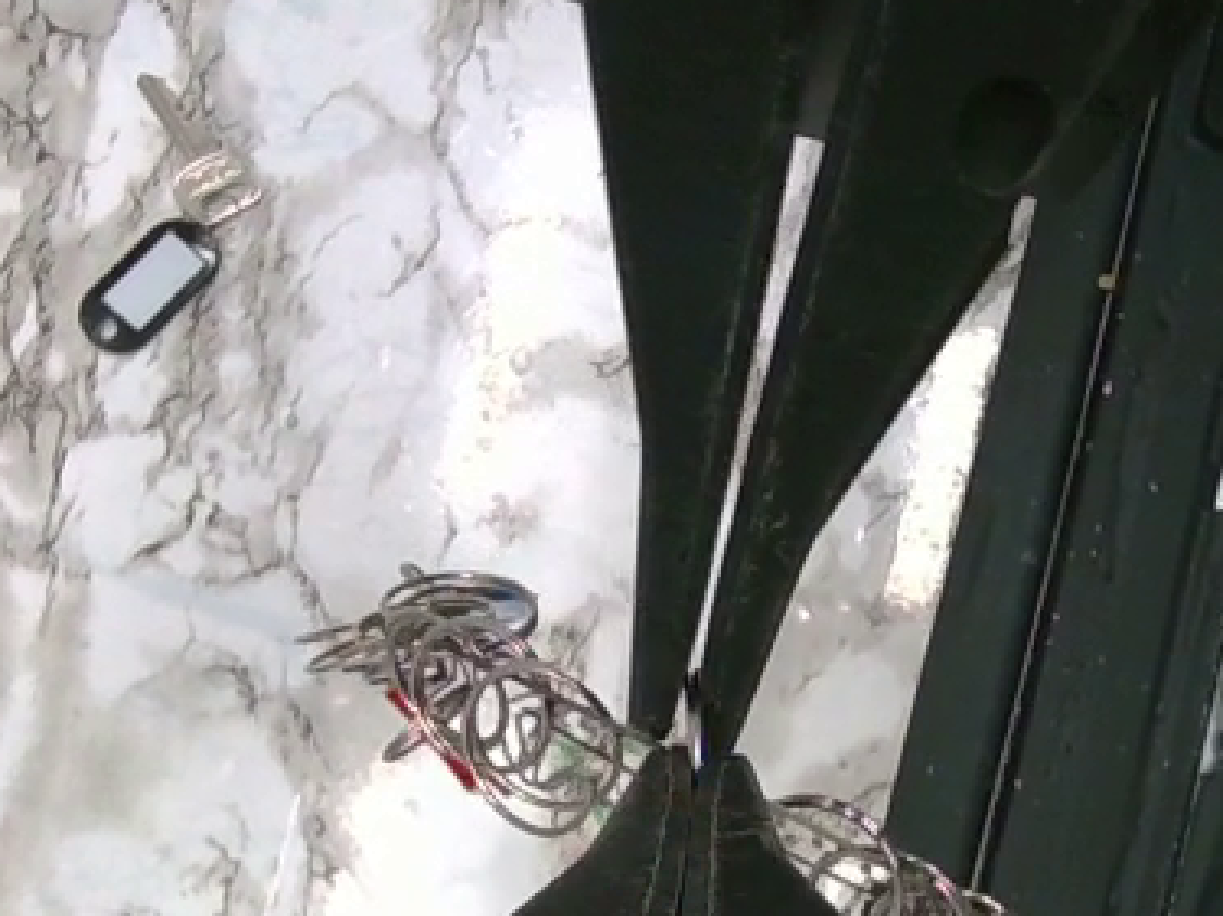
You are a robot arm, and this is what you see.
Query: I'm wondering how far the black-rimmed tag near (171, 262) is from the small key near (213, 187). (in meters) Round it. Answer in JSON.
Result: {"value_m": 0.03}
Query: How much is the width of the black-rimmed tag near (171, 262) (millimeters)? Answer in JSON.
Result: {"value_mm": 24}
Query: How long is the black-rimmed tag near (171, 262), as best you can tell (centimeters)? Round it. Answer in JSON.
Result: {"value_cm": 5}
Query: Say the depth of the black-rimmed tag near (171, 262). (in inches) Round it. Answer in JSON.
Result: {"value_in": 16}
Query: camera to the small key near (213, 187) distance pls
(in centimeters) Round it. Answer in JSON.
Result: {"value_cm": 40}
